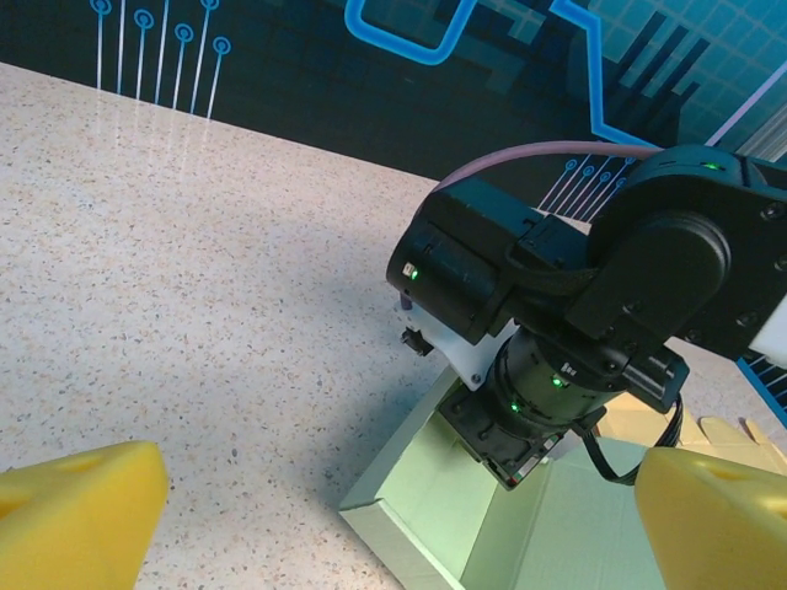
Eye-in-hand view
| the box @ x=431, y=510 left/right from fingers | right by 20 mm |
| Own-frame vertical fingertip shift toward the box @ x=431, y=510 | down |
